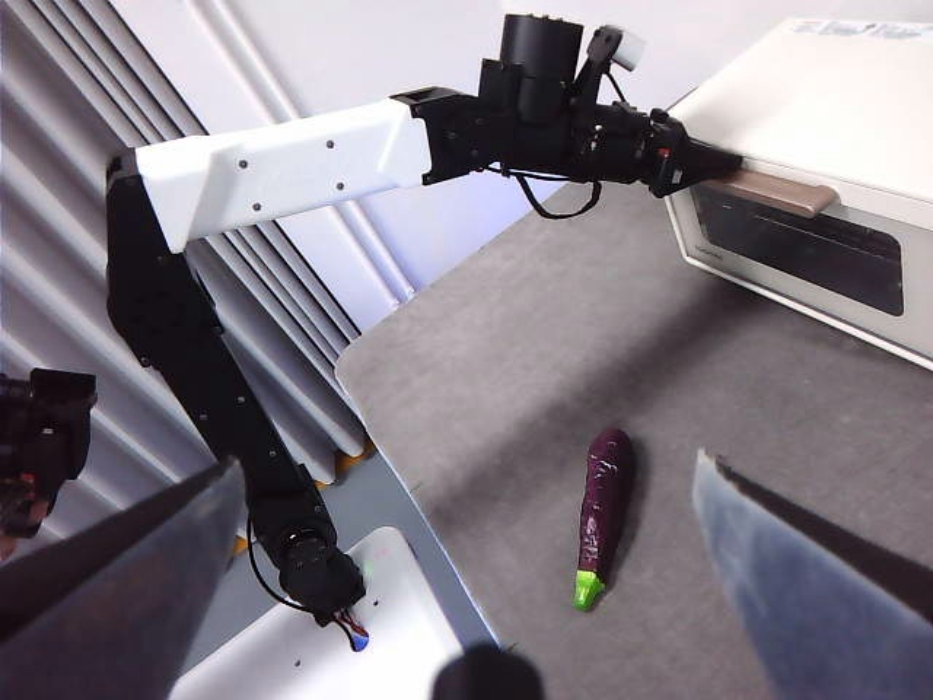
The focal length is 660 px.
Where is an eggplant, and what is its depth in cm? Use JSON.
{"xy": [601, 514], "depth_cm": 57.5}
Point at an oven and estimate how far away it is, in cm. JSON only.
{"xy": [831, 191], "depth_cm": 50.1}
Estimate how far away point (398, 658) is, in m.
0.079
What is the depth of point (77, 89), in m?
1.218
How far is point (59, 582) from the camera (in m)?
0.071
